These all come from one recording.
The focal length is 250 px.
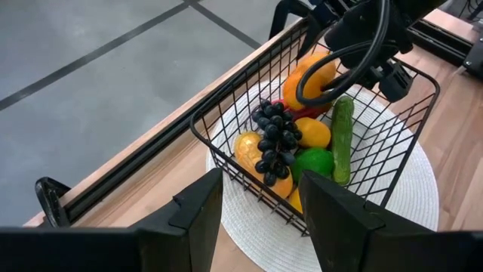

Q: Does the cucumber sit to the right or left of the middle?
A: Right
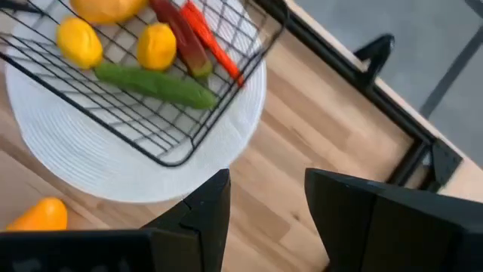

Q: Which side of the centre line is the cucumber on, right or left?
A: Left
